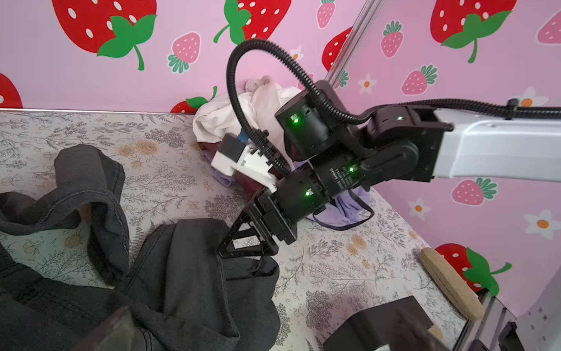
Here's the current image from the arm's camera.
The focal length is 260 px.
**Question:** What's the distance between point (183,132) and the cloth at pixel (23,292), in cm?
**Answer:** 40

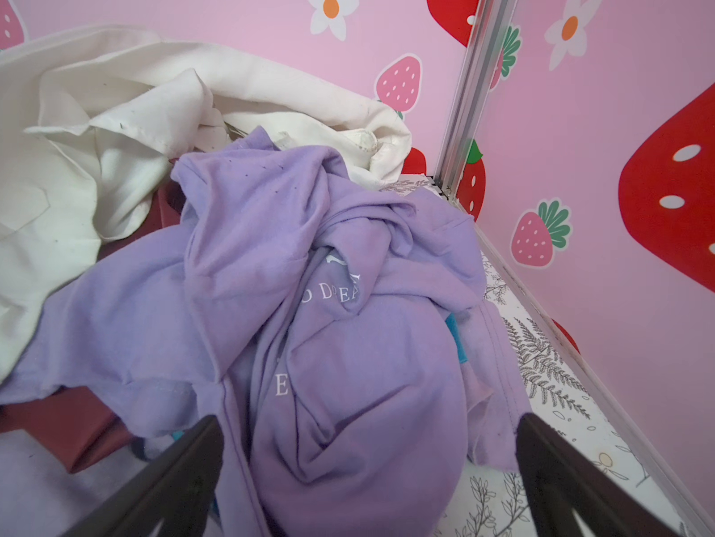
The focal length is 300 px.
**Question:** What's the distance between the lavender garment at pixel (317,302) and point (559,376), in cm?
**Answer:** 21

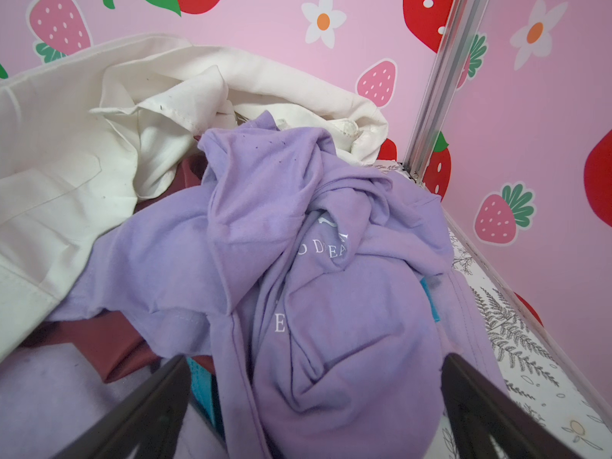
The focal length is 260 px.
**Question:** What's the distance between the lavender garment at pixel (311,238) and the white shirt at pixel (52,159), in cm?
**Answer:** 19

